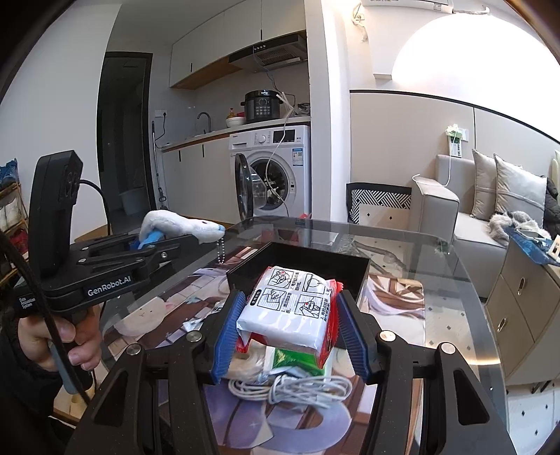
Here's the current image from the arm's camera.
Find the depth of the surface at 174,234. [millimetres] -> 168
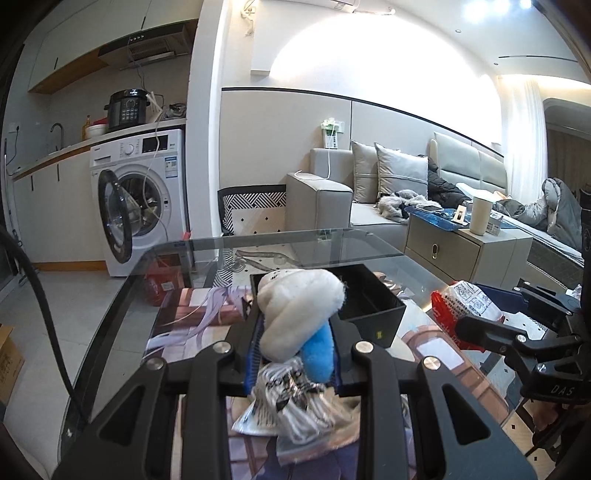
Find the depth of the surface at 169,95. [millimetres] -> 1154
